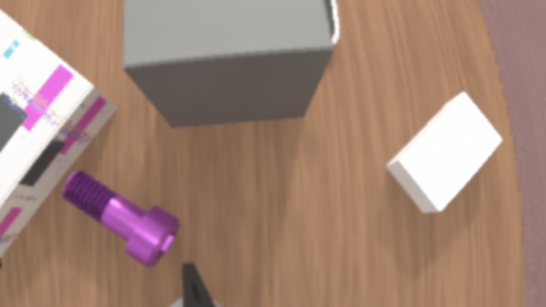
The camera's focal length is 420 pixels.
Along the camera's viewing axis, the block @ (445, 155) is 17 centimetres out.
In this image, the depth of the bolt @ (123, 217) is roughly 16 centimetres.
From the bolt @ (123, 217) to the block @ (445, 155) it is 14 centimetres.
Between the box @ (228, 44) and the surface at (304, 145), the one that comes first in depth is the box @ (228, 44).
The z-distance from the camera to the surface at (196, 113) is 17 centimetres.
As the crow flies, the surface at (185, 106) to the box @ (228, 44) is 5 centimetres.
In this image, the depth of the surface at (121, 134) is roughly 18 centimetres.
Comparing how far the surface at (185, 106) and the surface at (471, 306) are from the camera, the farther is the surface at (471, 306).
